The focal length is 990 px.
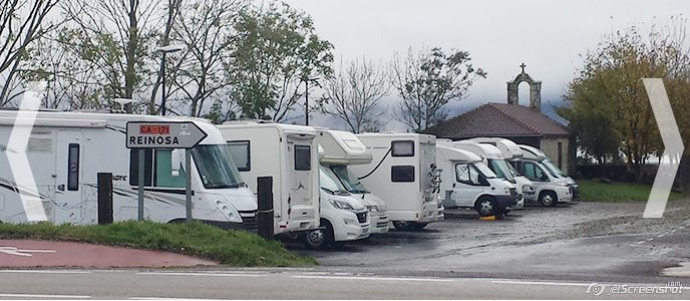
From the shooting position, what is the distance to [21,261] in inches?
621

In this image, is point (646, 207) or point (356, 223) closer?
point (356, 223)

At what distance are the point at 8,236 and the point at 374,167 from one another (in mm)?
11211

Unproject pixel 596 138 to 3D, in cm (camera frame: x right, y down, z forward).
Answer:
(1634, -75, 6431)

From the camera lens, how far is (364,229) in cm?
2245

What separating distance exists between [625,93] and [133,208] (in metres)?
44.0

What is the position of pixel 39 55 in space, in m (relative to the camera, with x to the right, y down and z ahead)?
(-11.29, -3.50, 36.56)

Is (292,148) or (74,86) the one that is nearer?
(292,148)

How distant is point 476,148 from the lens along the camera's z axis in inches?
1372

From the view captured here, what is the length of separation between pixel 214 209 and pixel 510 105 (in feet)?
168

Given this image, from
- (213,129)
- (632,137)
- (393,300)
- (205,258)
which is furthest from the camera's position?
(632,137)

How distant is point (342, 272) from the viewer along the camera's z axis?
14.8 metres

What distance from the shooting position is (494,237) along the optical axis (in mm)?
25984

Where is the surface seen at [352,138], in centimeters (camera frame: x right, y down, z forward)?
(19, -29, 2497)

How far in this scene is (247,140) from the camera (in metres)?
21.2

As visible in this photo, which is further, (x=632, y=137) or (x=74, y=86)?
(x=632, y=137)

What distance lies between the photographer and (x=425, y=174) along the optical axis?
2627 cm

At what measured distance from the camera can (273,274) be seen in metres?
14.3

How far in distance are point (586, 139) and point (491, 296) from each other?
5518 cm

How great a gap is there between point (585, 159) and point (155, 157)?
50.8 m

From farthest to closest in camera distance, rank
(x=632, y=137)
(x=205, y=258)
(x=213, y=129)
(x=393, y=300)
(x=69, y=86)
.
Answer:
(x=632, y=137)
(x=69, y=86)
(x=213, y=129)
(x=205, y=258)
(x=393, y=300)

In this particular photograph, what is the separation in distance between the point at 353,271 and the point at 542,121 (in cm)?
5275

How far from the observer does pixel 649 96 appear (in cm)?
5912
